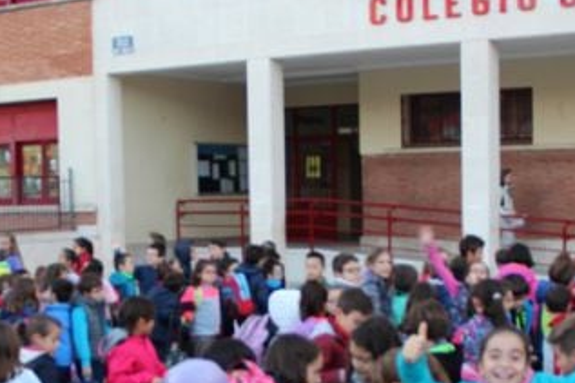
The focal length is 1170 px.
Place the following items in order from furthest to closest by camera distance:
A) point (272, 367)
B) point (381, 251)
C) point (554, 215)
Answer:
point (554, 215) > point (381, 251) > point (272, 367)

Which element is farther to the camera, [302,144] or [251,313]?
[302,144]

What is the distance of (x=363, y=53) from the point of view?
2006 centimetres

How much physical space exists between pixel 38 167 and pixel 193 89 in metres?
3.58

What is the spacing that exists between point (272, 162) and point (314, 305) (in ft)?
40.6

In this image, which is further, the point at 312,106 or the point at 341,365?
the point at 312,106

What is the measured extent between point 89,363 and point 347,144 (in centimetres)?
1634

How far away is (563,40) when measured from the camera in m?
18.8

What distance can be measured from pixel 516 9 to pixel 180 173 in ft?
28.8

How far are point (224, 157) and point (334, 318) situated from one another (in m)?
17.2

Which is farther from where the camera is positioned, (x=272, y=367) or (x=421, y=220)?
(x=421, y=220)

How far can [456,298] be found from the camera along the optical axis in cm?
1104

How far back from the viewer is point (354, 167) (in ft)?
84.6

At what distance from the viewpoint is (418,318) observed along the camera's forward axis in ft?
22.7

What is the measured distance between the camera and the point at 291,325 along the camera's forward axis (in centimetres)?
996

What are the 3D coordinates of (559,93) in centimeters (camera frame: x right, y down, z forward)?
(481, -172, 2106)

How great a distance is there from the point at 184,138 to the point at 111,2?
11.1ft

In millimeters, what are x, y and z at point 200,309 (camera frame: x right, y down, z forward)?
(-865, 1172, 11575)

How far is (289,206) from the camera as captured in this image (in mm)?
25538

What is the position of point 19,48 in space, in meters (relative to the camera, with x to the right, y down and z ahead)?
(-5.38, -2.86, 23.63)

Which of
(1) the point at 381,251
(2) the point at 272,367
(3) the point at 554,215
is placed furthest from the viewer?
(3) the point at 554,215

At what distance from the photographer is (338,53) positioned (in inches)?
787

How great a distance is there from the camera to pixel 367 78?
23380 mm
